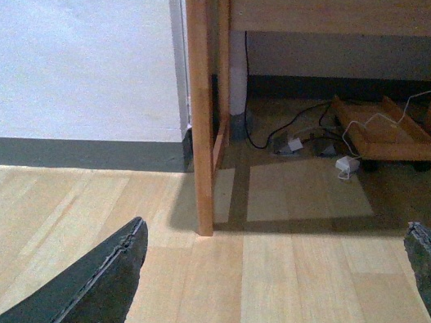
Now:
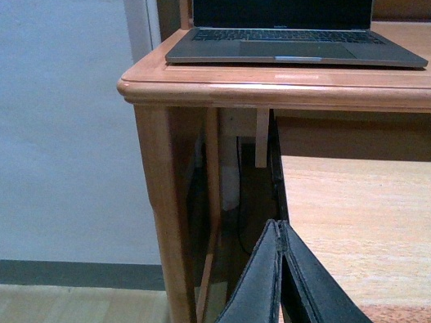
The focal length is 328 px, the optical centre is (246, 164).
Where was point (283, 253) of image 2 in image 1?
on the gripper
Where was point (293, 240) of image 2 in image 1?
on the gripper
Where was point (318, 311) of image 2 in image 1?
on the gripper
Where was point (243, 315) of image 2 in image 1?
on the gripper
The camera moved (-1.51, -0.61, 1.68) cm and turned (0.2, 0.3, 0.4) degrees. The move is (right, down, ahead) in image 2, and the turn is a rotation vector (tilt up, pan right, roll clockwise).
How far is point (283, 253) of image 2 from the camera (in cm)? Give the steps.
In image 1: it moves with the camera, so can't triangulate
Depth by eye ≈ 8.2 cm
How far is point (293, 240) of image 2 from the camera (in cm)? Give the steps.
In image 1: it moves with the camera, so can't triangulate
Depth by eye ≈ 8.7 cm
